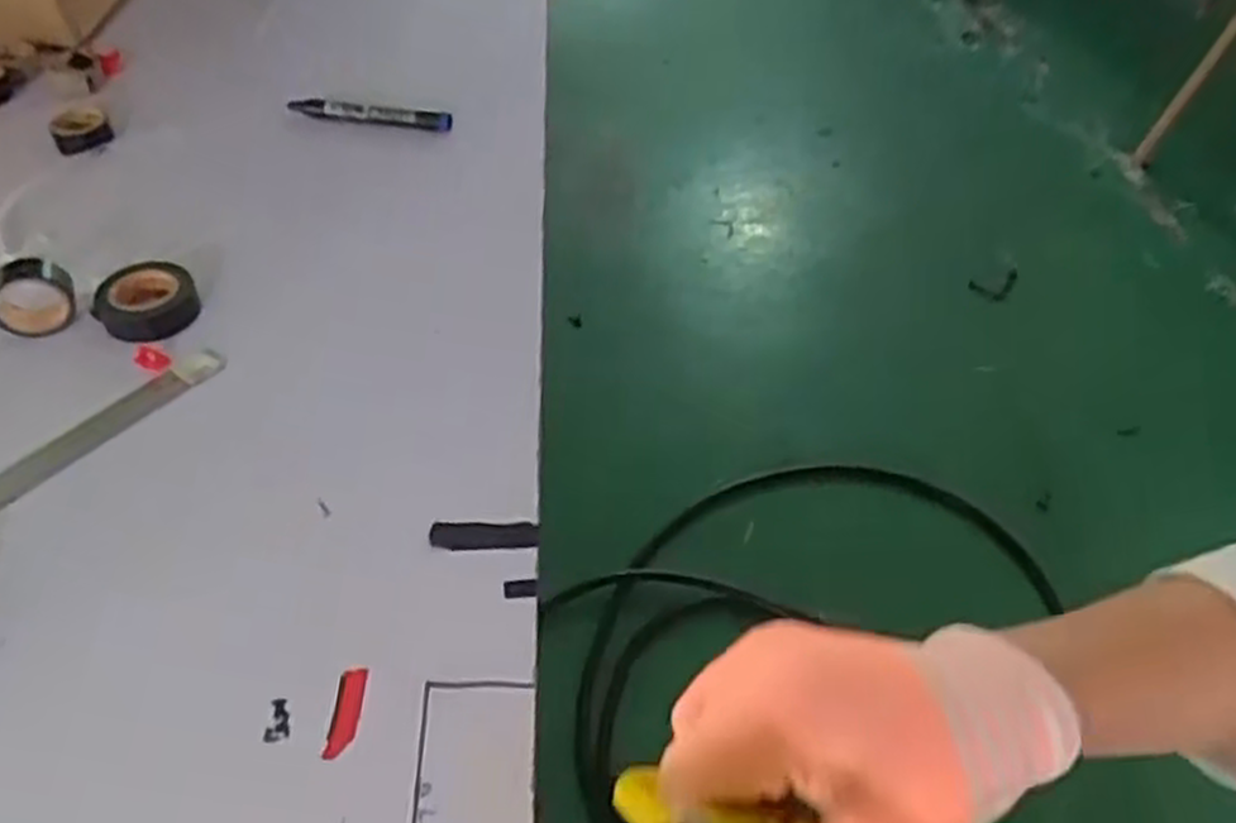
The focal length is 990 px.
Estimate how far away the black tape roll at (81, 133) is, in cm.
70.3
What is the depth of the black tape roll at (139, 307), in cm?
56.7
